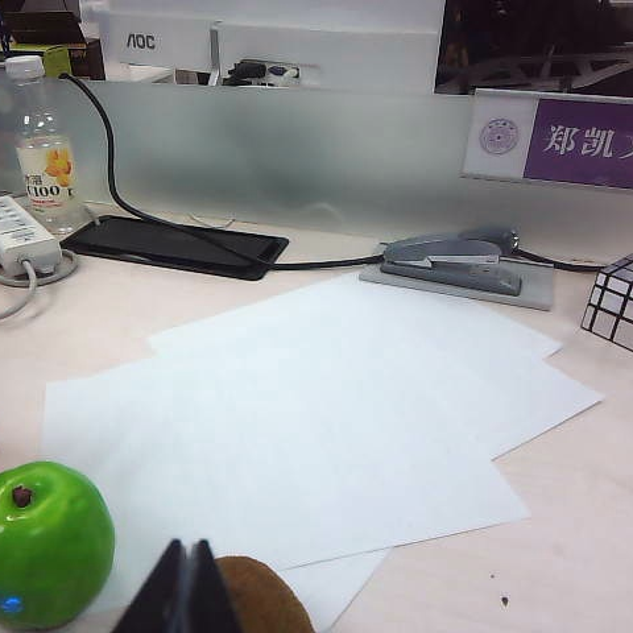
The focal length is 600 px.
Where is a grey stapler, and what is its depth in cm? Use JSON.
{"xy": [463, 257], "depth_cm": 58.6}
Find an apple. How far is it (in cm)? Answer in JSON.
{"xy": [34, 540], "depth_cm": 28.3}
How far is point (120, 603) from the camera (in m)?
0.32
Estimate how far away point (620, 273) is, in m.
0.50
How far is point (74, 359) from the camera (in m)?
0.52
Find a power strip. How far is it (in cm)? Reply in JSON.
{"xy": [15, 236], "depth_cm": 63.7}
